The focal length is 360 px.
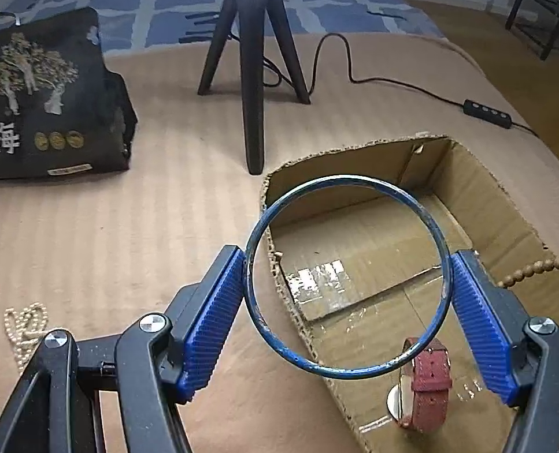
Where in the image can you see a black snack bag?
[20, 97]

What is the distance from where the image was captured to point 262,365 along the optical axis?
0.219 meters

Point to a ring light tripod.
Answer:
(250, 40)

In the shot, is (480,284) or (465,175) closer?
(480,284)

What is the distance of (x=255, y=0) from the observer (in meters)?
0.234

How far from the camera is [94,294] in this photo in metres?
0.238

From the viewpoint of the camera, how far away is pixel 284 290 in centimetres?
18.5

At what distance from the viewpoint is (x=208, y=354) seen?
88 millimetres

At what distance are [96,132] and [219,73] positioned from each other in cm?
19.0

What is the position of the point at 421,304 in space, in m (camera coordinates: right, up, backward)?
(0.099, -0.060, -0.239)

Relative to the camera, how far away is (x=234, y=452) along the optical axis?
18.6cm

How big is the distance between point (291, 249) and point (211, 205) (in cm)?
7.8

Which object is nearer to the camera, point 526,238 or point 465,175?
point 526,238

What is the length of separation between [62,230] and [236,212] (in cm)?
15.4

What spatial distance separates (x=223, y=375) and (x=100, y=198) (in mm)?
179

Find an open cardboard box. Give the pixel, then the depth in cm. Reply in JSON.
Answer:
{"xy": [510, 213], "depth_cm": 22.4}

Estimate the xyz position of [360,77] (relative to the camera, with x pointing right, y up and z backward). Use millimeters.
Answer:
(98, 186, -408)

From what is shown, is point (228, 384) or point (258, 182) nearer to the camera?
point (228, 384)

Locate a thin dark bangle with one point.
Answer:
[250, 258]

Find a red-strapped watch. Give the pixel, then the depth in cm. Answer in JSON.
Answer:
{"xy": [424, 380], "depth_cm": 15.7}

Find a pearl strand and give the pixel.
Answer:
[22,324]

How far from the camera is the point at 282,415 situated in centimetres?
20.2

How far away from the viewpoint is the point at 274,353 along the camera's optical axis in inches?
8.83
